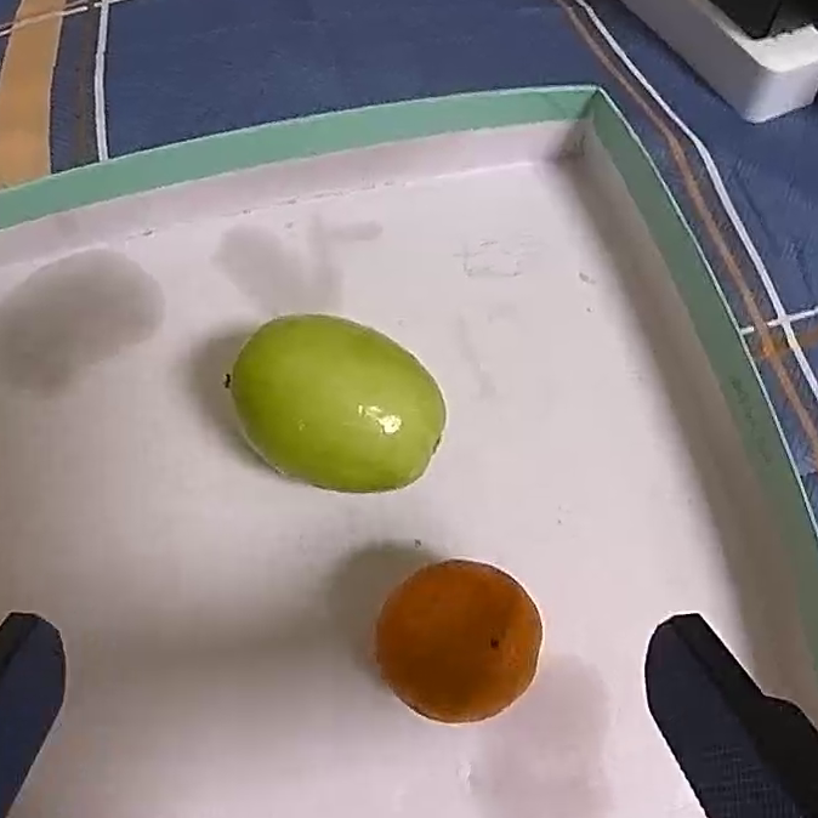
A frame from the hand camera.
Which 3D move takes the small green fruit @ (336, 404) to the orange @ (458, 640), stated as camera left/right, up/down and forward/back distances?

Right: 24 millimetres; down: 46 millimetres; back: 16 millimetres

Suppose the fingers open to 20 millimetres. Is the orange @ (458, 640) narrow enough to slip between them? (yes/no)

No

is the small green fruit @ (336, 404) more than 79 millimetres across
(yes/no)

No

